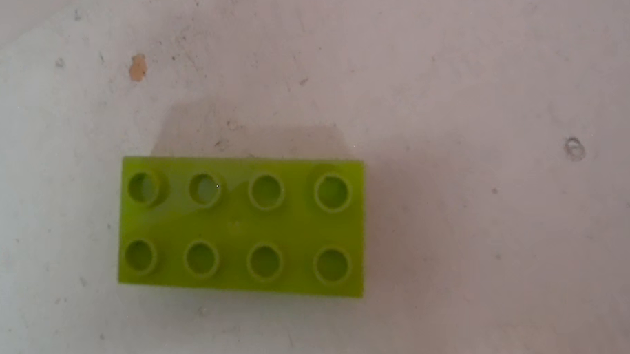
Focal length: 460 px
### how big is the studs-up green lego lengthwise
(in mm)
approximately 63 millimeters

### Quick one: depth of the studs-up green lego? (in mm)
approximately 117 millimeters

